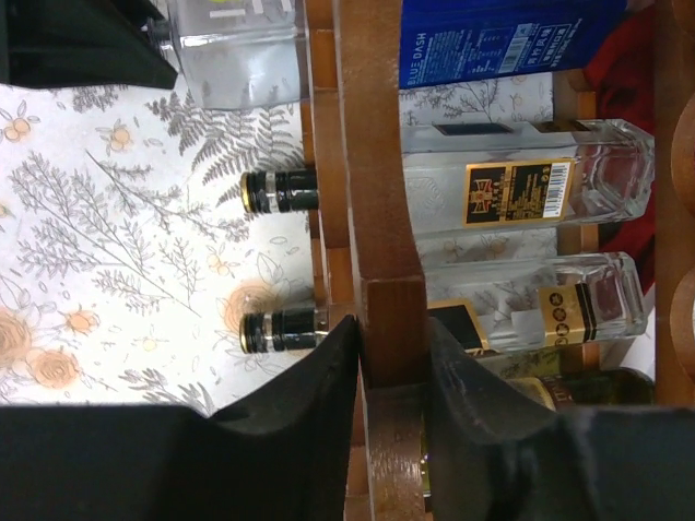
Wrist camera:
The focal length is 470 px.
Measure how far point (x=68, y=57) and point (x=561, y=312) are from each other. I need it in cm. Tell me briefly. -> A string stretched from point (x=68, y=57) to point (x=561, y=312) would measure 32 cm.
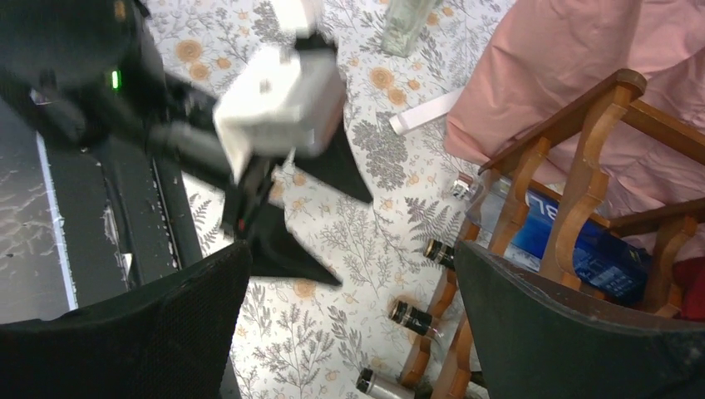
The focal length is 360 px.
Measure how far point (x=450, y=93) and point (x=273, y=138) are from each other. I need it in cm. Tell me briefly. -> A string stretched from point (x=450, y=93) to point (x=273, y=138) would measure 48 cm.
